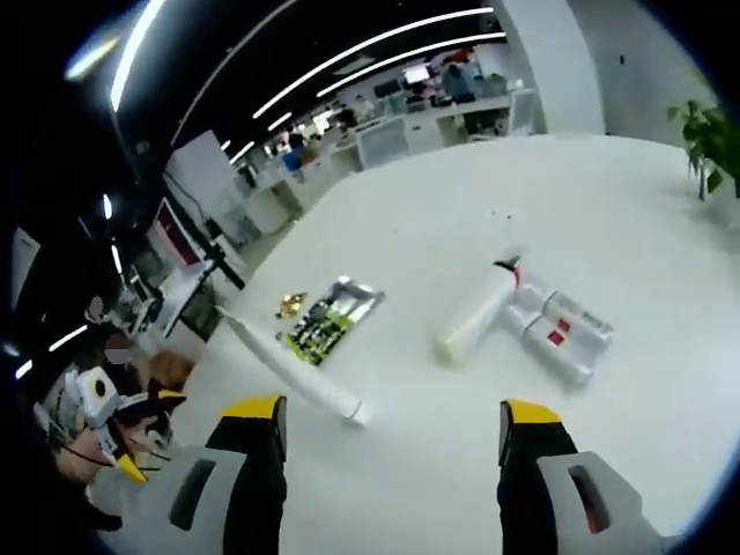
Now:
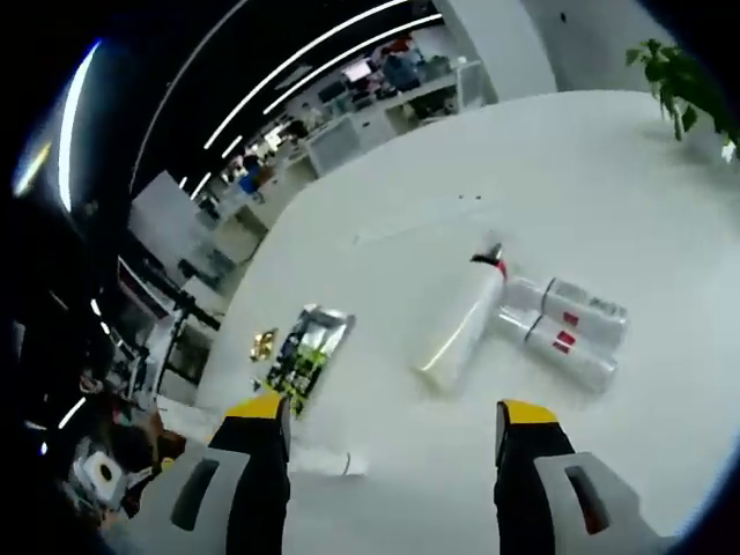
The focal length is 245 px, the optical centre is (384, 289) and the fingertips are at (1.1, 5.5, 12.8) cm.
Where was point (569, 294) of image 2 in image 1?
[566, 305]
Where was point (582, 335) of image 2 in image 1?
[570, 338]
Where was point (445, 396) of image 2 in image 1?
[455, 366]
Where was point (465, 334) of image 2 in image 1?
[478, 318]
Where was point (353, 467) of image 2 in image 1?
[361, 413]
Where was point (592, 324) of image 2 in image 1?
[580, 332]
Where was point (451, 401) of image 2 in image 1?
[460, 372]
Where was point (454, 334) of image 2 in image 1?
[470, 316]
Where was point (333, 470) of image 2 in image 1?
[343, 411]
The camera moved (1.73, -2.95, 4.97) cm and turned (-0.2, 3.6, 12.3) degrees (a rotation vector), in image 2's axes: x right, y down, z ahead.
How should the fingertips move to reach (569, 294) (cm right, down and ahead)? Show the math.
In image 1: (566, 305)
Lens distortion: too large to triangulate
Depth by eye ≈ 16.5 cm
Right of the camera ≈ 15.8 cm
Down from the camera ≈ 0.4 cm
From the fingertips = (right, down, depth) - fingertips = (15.8, 0.4, 16.5) - (1.1, 5.5, 12.8) = (14.7, -5.1, 3.7) cm
Is that point where the fingertips would close? no
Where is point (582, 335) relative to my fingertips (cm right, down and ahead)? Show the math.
In image 1: (570, 338)
Lens distortion: too large to triangulate
Depth by eye ≈ 14.0 cm
Right of the camera ≈ 15.2 cm
Down from the camera ≈ 3.6 cm
From the fingertips = (right, down, depth) - fingertips = (15.2, 3.6, 14.0) - (1.1, 5.5, 12.8) = (14.1, -1.9, 1.2) cm
Is that point where the fingertips would close? no
